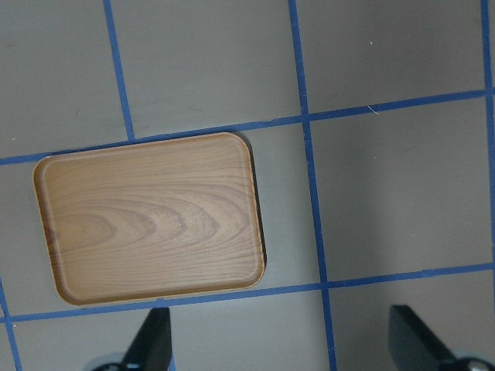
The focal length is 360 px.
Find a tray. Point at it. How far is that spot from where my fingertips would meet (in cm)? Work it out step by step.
Where the fingertips would meet: at (277, 315), depth ≈ 16.0 cm
Tray: at (153, 219), depth ≈ 51.6 cm
Forward = object depth − fingertip depth = 51.6 − 16.0 = 35.6 cm
Right of the fingertips ≈ -15.1 cm
Down from the fingertips ≈ -1.0 cm
Total distance = √(forward² + right² + down²) = √(35.6² + (-15.1)² + (-1.0)²) = 38.7 cm
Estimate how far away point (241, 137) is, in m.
0.496
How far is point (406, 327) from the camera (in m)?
0.130
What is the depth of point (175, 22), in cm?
47.9
